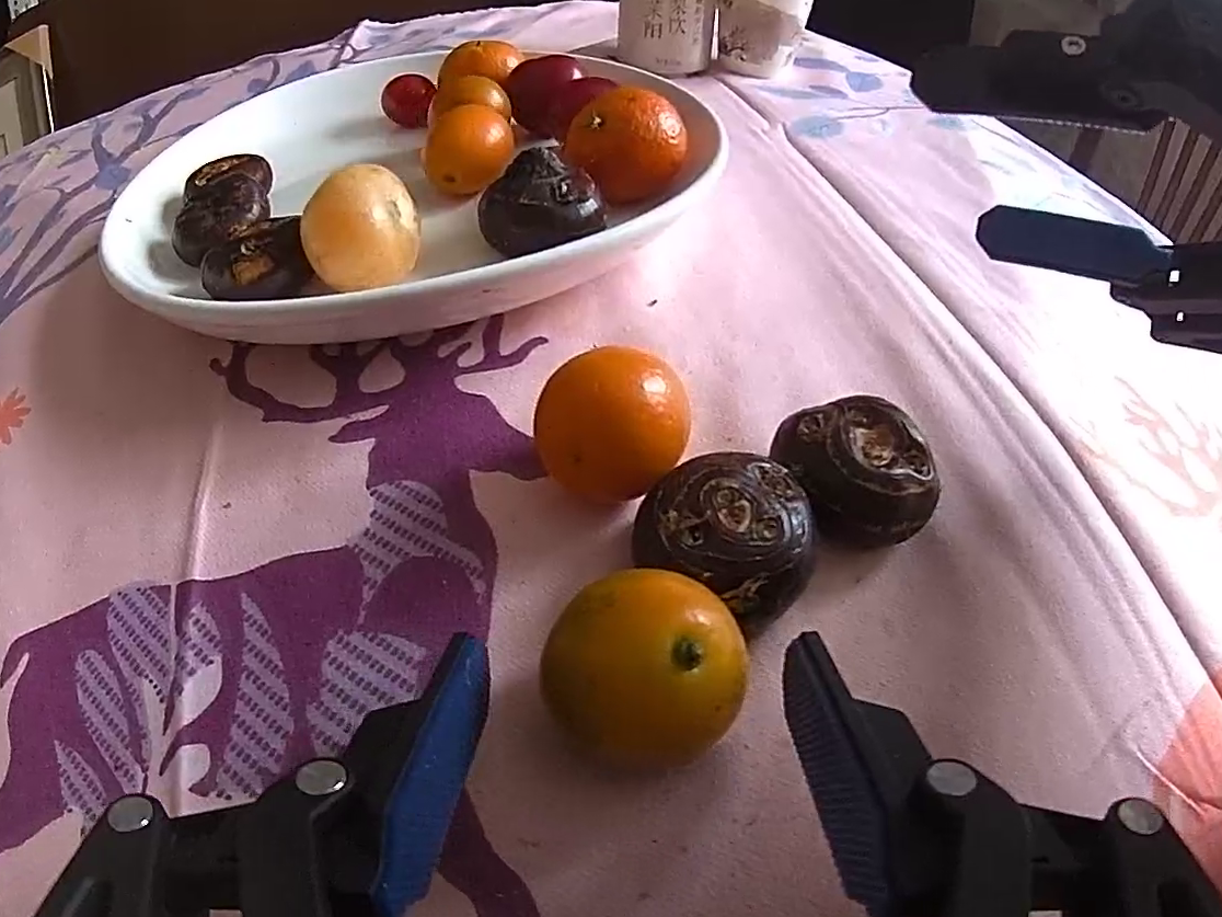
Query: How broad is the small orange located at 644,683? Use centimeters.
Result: Around 3.4 centimeters.
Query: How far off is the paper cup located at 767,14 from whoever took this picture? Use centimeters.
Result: Around 35.4 centimeters.
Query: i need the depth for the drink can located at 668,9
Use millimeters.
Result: Around 349 millimeters.
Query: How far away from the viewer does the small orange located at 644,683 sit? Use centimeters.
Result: Around 9.4 centimeters.
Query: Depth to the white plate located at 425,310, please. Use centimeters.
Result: Around 16.5 centimeters.
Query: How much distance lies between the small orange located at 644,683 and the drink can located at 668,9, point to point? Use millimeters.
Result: Around 415 millimeters.
